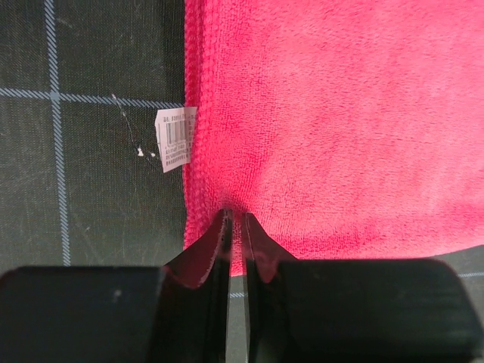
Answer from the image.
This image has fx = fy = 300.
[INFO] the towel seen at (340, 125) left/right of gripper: right
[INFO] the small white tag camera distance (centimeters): 13
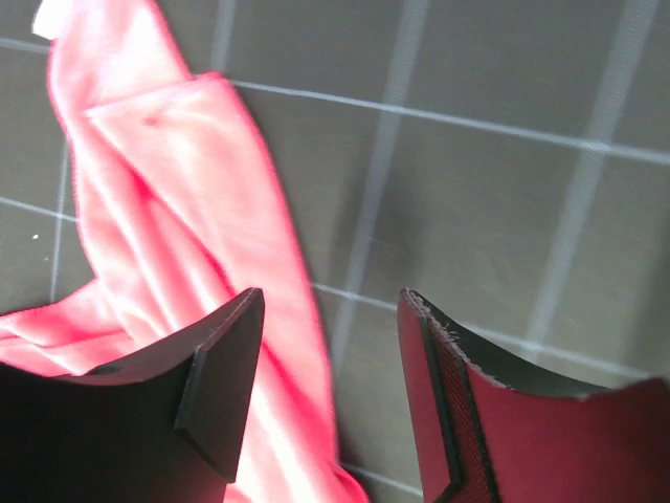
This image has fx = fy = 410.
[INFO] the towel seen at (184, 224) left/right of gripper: left
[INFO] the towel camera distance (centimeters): 26
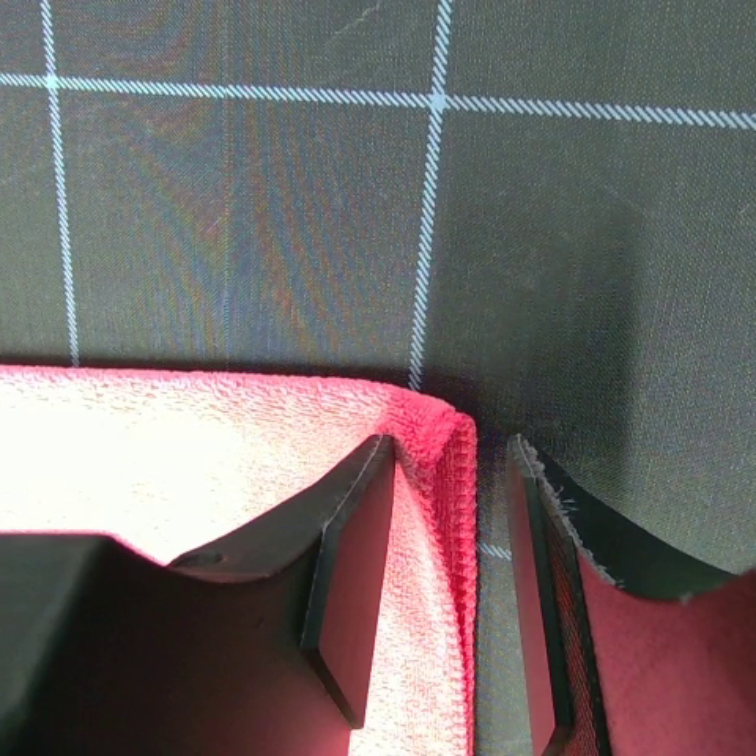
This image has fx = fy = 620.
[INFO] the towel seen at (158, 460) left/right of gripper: left
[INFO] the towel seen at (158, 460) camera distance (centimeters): 18
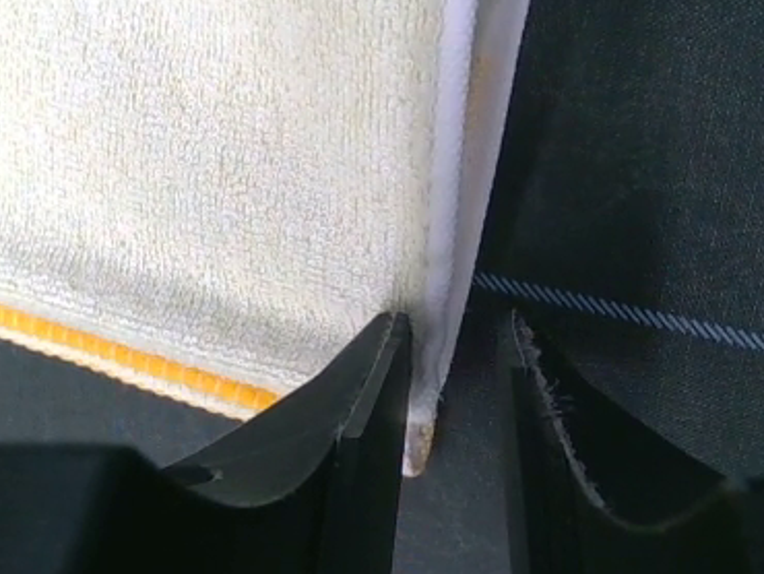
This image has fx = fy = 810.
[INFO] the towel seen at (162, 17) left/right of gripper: left
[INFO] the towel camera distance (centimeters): 15
